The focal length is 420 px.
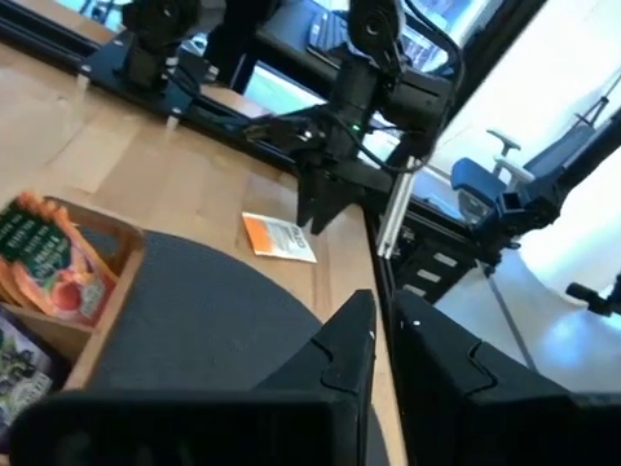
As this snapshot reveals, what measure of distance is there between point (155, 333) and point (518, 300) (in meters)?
2.679

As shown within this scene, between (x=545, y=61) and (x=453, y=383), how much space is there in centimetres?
343.5

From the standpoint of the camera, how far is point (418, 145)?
1.945ft

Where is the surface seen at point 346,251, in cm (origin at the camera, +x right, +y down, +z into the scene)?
(4.8, 2.5, 55.5)

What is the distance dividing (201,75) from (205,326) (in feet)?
1.326

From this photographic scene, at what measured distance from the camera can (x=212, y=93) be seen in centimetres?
66.2

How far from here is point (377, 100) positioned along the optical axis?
1.615 ft

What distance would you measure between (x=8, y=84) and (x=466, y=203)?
230.4cm

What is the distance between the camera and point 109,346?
1.028ft

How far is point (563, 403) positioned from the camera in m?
0.035

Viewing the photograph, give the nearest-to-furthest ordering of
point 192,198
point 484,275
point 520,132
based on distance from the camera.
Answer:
point 192,198 < point 484,275 < point 520,132

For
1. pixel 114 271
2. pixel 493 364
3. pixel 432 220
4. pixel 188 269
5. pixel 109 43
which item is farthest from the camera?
pixel 432 220

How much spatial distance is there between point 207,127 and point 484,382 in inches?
22.17

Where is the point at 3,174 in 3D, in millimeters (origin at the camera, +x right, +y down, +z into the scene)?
(-264, -51, 381)

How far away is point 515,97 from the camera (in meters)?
2.961

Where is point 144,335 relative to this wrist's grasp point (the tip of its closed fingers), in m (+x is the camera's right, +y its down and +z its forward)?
(-0.147, 0.059, 0.224)

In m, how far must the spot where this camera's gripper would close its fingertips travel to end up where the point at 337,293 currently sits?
0.382

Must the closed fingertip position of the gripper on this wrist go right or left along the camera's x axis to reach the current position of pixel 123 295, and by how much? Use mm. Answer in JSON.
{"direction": "left", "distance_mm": 144}

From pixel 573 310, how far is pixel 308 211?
312.9 cm

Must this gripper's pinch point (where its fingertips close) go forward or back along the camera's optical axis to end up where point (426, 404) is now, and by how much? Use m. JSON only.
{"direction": "back", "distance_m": 0.032}

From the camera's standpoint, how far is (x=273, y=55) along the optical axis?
0.889 meters

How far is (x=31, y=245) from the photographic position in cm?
26.8

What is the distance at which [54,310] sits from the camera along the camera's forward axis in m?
0.272

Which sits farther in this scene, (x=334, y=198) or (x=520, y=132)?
(x=520, y=132)

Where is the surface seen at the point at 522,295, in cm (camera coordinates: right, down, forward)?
(139.8, 41.5, 265.0)

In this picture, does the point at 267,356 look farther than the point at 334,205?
No

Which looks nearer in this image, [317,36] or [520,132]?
[317,36]
